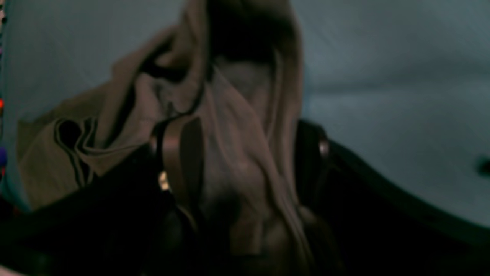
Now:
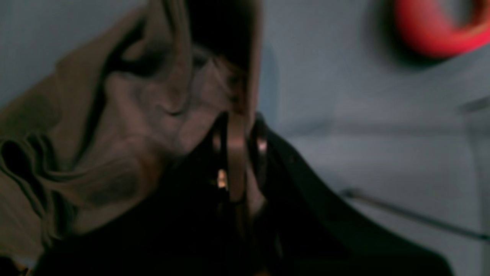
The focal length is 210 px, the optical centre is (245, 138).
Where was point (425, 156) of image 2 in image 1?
out of view
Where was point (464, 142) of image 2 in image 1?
out of view
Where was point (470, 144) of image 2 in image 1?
out of view
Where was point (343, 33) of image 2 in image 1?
out of view
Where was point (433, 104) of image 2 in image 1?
out of view
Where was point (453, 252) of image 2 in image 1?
out of view
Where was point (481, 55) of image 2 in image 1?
out of view
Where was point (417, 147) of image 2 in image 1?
out of view
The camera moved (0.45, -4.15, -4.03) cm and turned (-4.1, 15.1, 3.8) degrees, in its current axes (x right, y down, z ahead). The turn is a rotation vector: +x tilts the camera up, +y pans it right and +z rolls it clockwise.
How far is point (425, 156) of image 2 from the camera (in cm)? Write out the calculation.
Same point in image 1: out of view, so can't triangulate
Depth by eye ≈ 11.6 cm
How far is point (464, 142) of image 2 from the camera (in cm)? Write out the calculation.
Same point in image 1: out of view, so can't triangulate
Depth by eye ≈ 11.0 cm
